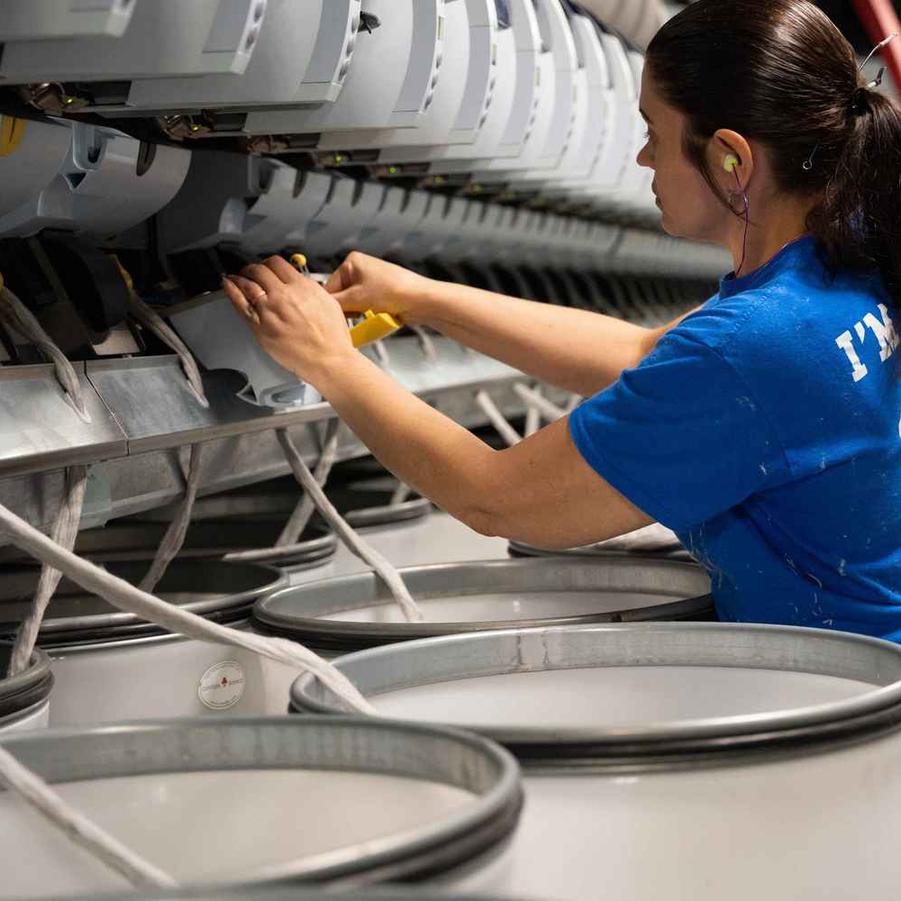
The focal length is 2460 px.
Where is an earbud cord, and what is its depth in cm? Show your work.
Pixel: (743, 224)
Edges: (739, 164), (741, 276)
Apparent size = √((741 - 739)² + (276 - 164)²) = 112 px
True size ≈ 11.5 cm
Depth = focal length · true size / apparent size = 2460 · 11.5 / 112 = 252.6 cm
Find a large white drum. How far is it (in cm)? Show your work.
Pixel: (486, 600)
Edges: (252, 616), (706, 584)
Apparent size = √((706 - 252)² + (616 - 584)²) = 455 px
True size ≈ 46.0 cm
Depth = focal length · true size / apparent size = 2460 · 46.0 / 455 = 248.7 cm
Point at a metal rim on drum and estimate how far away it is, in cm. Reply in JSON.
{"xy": [643, 651], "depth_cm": 209.5}
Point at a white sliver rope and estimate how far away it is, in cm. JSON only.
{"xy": [159, 606], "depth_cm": 189.8}
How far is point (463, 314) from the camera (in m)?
2.757
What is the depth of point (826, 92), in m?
2.385
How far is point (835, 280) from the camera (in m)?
2.374
